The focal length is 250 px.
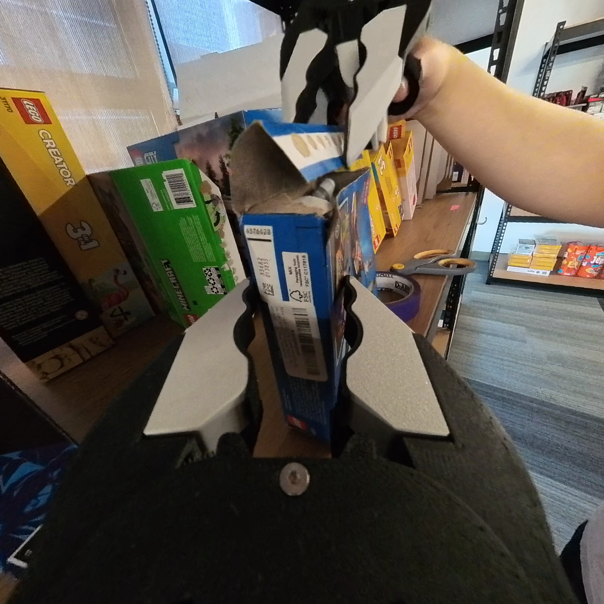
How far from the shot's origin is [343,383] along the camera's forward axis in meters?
0.074

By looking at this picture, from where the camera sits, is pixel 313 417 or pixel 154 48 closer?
pixel 313 417

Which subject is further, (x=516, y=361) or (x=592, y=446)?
(x=516, y=361)

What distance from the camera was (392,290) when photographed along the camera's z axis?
1.131 ft

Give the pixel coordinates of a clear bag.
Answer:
[323,189]

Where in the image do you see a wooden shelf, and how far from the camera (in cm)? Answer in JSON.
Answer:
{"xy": [421, 235], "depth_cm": 51.4}

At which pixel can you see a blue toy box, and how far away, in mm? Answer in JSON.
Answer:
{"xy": [294, 287], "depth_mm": 114}

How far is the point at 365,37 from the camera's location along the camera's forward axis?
151 millimetres

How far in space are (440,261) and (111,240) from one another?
0.444 meters

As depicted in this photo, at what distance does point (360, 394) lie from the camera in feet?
0.232

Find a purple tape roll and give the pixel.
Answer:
(402, 294)

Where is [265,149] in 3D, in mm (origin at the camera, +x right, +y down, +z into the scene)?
(-14, -59, 97)

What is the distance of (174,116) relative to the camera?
0.570 m

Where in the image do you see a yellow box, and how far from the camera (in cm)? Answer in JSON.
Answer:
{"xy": [42, 147], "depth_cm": 24.7}

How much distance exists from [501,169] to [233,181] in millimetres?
289

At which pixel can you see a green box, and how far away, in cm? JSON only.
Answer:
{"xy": [176, 228], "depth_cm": 25.1}

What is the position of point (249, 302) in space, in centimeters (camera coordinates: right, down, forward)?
(-2.4, 0.0, 11.7)

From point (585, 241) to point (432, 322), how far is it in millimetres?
3282

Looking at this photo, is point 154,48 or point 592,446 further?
point 592,446

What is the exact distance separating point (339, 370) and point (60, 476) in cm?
15.1

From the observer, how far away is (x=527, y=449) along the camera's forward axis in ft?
3.969

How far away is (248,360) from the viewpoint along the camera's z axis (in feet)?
0.269

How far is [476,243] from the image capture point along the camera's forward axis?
2.889 m
